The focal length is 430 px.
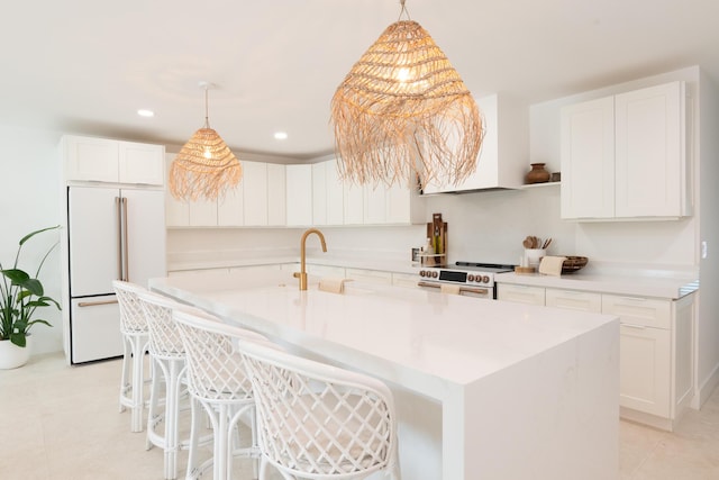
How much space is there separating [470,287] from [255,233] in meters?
3.55

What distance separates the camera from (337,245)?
629 cm

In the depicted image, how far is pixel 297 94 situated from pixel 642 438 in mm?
3426

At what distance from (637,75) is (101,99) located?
419 cm

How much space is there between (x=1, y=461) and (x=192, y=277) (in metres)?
1.53

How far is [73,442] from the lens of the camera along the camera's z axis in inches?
106

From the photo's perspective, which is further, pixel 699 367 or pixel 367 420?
pixel 699 367

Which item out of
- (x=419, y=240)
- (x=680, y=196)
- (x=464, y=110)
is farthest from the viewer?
(x=419, y=240)

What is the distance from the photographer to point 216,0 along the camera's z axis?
2121 mm

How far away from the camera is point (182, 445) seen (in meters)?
2.33

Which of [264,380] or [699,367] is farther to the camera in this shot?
[699,367]

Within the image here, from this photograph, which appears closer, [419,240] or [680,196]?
[680,196]

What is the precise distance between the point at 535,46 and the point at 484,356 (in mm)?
2225

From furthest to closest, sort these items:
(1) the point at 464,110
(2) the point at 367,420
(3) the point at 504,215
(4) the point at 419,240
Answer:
1. (4) the point at 419,240
2. (3) the point at 504,215
3. (1) the point at 464,110
4. (2) the point at 367,420

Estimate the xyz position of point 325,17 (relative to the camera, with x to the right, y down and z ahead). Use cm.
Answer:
(-18, -118, 230)

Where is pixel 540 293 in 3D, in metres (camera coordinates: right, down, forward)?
(1.38, 0.41, 3.29)

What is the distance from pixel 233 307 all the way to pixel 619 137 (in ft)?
9.48

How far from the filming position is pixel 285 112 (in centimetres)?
409

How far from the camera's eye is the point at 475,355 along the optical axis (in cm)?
125

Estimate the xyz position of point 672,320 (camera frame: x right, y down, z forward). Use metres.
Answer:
(1.94, 0.50, 2.69)

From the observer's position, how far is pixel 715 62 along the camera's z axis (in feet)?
9.65

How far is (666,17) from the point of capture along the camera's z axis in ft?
7.64

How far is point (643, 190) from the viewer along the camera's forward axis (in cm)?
303
